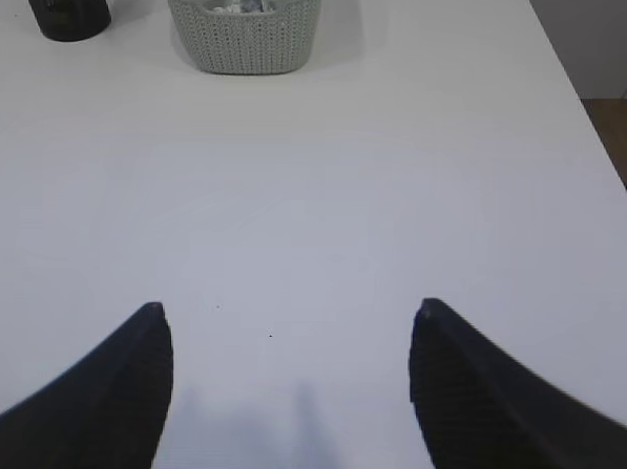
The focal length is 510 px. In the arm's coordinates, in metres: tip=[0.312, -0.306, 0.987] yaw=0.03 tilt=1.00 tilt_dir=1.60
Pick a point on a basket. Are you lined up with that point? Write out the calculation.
Basket: at (271, 41)
Spot straight below the gripper: (282, 455)
Error right in the picture ≈ -0.007 m
Error up in the picture ≈ 0.361 m
Picture right, in the arm's axes = (cos(yaw), sin(yaw)) = (cos(0.03), sin(0.03)) = (1.000, 0.030)
Picture up, in the arm's axes = (-sin(yaw), cos(yaw)) = (-0.030, 1.000)
Move = error right · picture right + error up · picture up = -0.007 · (1.000, 0.030) + 0.361 · (-0.030, 1.000) = (-0.018, 0.361) m
New position = tip + move = (0.312, -0.306) + (-0.018, 0.361) = (0.294, 0.055) m
Length of the move = √((-0.018)² + 0.361²) = 0.361 m
Lined up (within 0.02 m)? 0.361 ≥ 0.02, so no
